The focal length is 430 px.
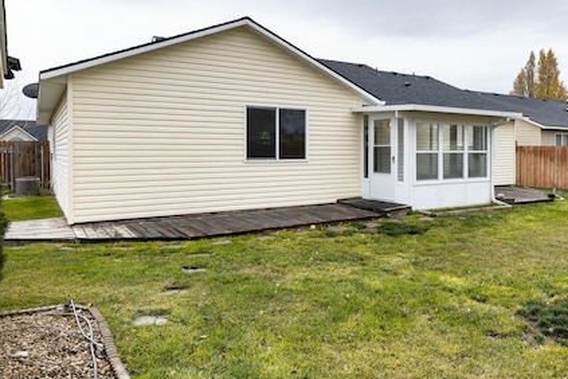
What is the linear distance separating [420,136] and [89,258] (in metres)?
7.09

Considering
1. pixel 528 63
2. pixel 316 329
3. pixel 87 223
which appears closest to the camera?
pixel 316 329

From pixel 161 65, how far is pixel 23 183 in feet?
26.1

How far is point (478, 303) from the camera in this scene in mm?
3972

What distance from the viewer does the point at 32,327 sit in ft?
12.5

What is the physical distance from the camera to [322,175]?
10.4m

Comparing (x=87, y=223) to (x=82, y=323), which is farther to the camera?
(x=87, y=223)

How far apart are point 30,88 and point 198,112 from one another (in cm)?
559

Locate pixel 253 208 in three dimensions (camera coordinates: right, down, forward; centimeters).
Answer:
(-64, 40, 968)

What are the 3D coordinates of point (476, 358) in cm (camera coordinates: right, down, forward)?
(132, 115, 289)

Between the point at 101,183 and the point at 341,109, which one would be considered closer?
the point at 101,183

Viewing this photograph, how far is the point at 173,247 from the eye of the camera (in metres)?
6.78

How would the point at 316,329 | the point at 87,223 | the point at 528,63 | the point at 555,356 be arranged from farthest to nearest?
the point at 528,63 > the point at 87,223 > the point at 316,329 > the point at 555,356

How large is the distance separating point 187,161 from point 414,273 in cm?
548

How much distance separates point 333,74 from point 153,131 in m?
4.17

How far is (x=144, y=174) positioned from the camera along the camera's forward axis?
28.5 ft

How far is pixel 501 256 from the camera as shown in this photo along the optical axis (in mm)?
5727

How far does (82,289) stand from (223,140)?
16.2 feet

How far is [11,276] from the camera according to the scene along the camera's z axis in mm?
5463

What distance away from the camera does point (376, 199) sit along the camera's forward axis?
10.4 metres

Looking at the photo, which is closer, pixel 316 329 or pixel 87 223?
pixel 316 329

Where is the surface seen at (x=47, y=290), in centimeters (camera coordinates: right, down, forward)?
(-237, 101, 484)

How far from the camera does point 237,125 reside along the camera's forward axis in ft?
30.6
